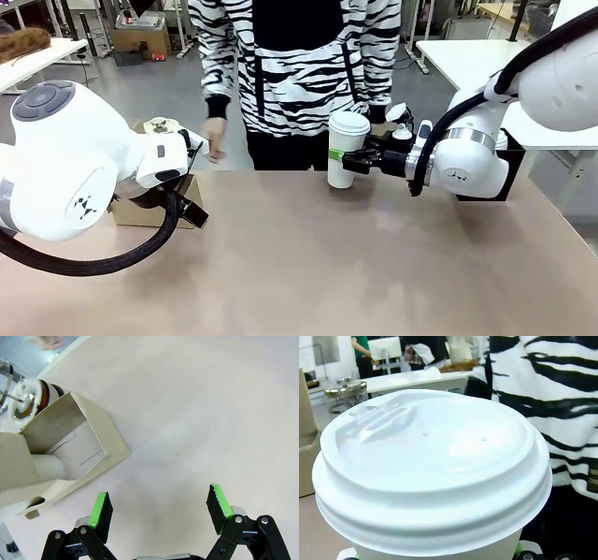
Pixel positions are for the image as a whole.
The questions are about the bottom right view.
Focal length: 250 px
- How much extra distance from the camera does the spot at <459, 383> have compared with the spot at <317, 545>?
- Roughly 1.33 m.
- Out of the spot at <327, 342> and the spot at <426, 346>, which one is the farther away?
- The spot at <327, 342>.
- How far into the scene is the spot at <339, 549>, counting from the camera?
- Roughly 0.28 m.
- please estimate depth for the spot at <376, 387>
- Roughly 1.42 m.
